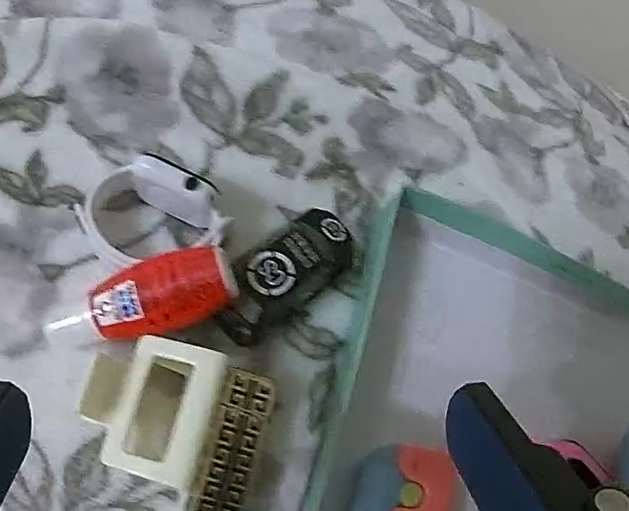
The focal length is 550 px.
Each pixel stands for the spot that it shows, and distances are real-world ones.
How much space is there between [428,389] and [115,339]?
0.138 m

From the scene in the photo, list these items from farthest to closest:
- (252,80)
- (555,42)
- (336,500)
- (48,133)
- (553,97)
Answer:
(555,42) > (553,97) > (252,80) > (48,133) > (336,500)

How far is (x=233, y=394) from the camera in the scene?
202 mm

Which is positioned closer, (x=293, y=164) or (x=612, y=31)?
(x=293, y=164)

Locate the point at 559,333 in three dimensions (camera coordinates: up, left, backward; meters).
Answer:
(-0.043, -0.135, -0.279)

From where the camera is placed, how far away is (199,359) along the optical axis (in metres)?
0.189

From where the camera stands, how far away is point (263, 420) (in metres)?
0.202

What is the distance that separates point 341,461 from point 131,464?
88mm

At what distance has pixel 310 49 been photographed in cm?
30.7

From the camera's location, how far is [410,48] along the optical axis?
0.337 metres

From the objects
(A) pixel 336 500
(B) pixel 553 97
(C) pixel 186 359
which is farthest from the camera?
(B) pixel 553 97

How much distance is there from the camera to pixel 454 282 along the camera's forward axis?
0.883ft

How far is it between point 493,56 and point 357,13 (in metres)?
0.107

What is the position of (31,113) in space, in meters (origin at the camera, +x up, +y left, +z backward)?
(0.070, 0.136, -0.236)

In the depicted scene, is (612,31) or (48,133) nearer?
(48,133)

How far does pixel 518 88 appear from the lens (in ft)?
1.179

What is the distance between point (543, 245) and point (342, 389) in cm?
13.1

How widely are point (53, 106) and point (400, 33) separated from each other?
0.733ft

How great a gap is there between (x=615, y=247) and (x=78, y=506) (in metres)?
0.338

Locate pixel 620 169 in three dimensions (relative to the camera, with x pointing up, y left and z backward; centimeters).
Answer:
(6.1, -23.2, -36.4)

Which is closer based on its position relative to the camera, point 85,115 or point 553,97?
point 85,115

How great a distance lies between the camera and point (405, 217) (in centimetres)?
26.3

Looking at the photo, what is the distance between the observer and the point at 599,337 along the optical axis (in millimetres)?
288
